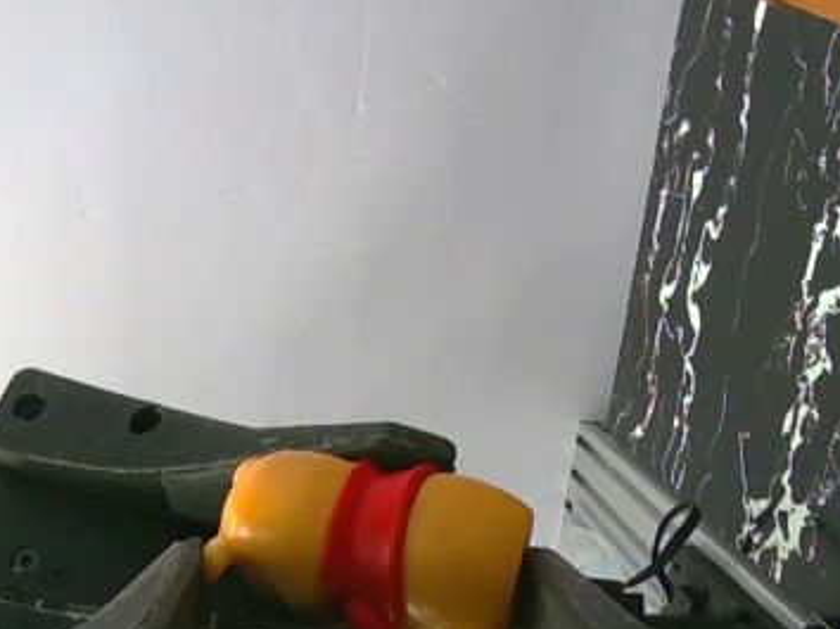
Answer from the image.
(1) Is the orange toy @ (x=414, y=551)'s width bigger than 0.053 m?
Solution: No
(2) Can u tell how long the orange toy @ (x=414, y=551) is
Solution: 0.044 m
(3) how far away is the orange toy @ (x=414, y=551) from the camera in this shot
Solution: 0.127 m
